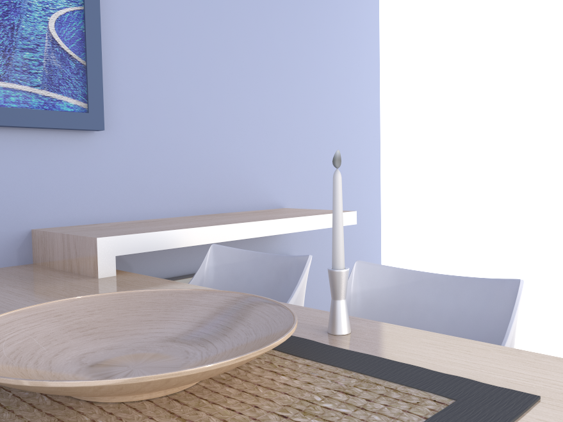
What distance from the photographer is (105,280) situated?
1680mm

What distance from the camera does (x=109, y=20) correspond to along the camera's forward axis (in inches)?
86.7

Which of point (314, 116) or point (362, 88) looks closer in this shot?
point (314, 116)

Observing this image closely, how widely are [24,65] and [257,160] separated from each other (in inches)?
46.4

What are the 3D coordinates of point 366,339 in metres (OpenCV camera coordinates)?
(0.15, 0.23, 1.04)

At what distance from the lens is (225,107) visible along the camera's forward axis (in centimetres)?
264

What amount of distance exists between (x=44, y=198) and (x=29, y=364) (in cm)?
134

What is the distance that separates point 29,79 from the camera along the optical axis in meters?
1.93

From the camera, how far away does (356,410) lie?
725 millimetres

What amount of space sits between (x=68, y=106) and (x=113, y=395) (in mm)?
1566

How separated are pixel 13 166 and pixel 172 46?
84 cm

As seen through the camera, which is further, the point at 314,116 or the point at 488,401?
the point at 314,116

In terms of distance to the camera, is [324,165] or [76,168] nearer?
[76,168]

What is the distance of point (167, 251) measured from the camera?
243cm

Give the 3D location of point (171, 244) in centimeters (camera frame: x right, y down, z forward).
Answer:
(-37, 11, 189)

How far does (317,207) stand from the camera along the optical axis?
3.14 meters

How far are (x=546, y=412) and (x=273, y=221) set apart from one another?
1582 mm

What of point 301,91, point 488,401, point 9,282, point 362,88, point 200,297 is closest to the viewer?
point 488,401

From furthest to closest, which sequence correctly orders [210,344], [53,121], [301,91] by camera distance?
[301,91] → [53,121] → [210,344]

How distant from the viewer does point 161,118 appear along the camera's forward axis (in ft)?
7.83

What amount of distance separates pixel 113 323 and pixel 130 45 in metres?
1.55

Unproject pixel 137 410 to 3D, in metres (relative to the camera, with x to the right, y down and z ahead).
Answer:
(-0.19, 0.26, 0.74)

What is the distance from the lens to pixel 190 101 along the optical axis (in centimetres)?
249
